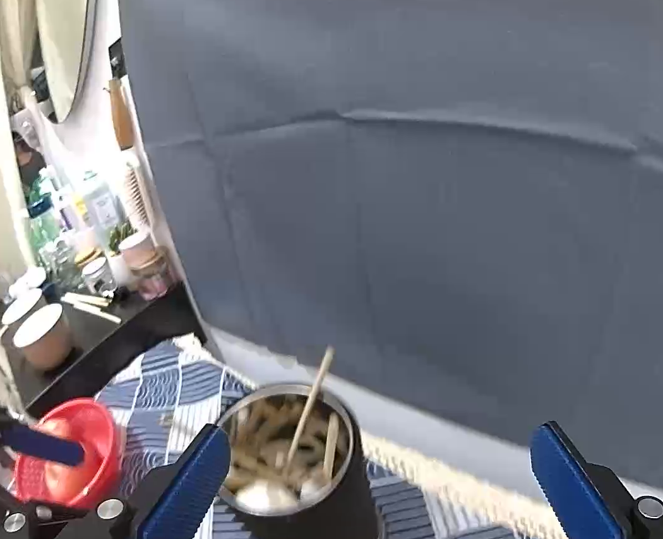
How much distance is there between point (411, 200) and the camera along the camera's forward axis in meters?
0.29

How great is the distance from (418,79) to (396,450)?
0.35m

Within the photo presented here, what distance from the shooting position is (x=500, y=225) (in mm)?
251

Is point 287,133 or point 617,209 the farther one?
point 287,133

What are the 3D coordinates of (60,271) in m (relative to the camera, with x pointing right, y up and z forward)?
(-0.624, 0.019, 0.738)

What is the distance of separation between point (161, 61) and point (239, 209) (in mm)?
221

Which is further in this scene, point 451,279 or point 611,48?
point 451,279

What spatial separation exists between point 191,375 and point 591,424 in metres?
0.50

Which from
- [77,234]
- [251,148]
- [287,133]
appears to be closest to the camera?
[287,133]

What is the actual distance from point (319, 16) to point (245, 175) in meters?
0.19

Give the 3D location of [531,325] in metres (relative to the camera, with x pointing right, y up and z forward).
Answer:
(0.153, -0.040, 0.269)

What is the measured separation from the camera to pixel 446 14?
0.671 ft

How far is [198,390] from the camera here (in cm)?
49.8

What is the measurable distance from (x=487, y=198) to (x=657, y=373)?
18.6 centimetres

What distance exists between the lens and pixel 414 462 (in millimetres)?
360

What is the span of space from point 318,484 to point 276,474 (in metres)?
0.03

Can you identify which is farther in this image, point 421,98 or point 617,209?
point 421,98

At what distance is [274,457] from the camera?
0.824 feet

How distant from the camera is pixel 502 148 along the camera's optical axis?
0.23 m

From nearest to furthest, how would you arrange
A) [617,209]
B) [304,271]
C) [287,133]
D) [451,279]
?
[617,209] → [451,279] → [287,133] → [304,271]

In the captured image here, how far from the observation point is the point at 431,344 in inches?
13.67

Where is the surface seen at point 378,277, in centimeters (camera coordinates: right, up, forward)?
(4.2, -0.7, 34.9)

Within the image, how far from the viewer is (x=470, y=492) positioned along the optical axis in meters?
0.32
